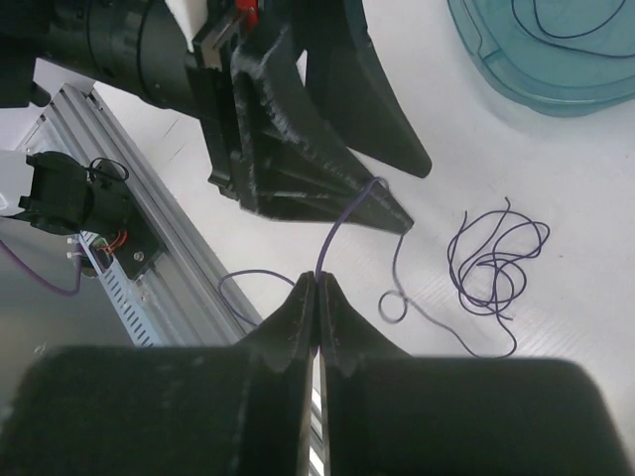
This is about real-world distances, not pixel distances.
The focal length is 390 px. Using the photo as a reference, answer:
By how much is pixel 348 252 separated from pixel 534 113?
0.23 metres

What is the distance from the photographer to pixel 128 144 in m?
0.59

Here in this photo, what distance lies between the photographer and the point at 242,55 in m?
0.12

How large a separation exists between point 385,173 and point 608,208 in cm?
20.3

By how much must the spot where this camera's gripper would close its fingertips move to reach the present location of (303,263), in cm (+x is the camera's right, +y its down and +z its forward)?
(-1.6, 0.5, 28.4)

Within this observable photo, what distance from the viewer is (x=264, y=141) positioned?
16.0 cm

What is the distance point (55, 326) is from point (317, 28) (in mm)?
612

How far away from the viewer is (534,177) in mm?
357

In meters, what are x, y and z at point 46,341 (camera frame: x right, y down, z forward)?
(-0.413, 0.149, 0.581)

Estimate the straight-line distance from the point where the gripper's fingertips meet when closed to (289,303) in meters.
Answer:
0.04

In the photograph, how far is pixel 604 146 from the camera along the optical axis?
339 millimetres

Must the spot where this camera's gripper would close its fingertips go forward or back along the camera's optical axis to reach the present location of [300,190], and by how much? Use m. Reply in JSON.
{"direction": "forward", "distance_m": 0.042}

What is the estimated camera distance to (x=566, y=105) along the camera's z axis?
11.30 inches

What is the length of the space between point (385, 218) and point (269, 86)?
0.311 ft

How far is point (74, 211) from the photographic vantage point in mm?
452

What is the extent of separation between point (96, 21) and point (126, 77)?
22 millimetres

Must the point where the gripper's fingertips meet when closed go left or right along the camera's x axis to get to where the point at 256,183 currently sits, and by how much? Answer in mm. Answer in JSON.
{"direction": "left", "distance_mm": 28}

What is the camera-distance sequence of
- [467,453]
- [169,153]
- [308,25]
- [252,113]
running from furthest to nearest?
[169,153] > [308,25] > [252,113] > [467,453]

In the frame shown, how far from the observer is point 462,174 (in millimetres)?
382

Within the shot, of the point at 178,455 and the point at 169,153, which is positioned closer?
the point at 178,455

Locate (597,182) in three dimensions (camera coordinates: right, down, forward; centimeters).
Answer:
(24.5, -5.3, 33.6)

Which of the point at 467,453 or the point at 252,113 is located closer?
the point at 467,453

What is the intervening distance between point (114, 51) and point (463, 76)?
0.35 meters

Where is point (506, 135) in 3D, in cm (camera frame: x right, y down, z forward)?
(18.2, -10.5, 37.3)

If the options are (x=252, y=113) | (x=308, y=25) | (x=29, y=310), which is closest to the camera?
(x=252, y=113)

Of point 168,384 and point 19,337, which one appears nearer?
point 168,384

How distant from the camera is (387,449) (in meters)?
0.03
